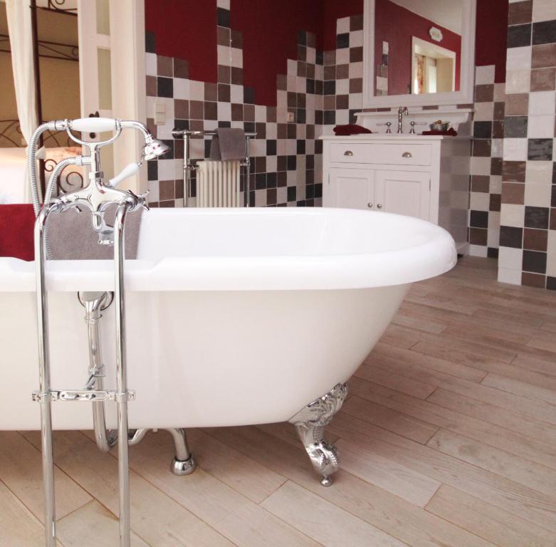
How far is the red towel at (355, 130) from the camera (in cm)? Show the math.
Endpoints: (334, 133), (370, 130)
Actual span: about 26.2 cm
Span in pixels = sqrt((370 - 334)^2 + (133 - 130)^2) = 36 px
Focal length: about 590 px
Depth = focal length * actual span / span in pixels = 590 * 26.2 / 36 = 429.4 cm
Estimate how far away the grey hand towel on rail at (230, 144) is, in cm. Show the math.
Endpoints: (210, 144), (246, 144)
Actual span: about 23.4 cm
Span in pixels = 246 - 210 = 36 px
Depth = focal length * actual span / span in pixels = 590 * 23.4 / 36 = 383.5 cm
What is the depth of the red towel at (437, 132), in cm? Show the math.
Endpoints: (421, 132), (457, 132)
Actual span: about 23.1 cm
Span in pixels = 457 - 421 = 36 px
Depth = focal length * actual span / span in pixels = 590 * 23.1 / 36 = 378.6 cm
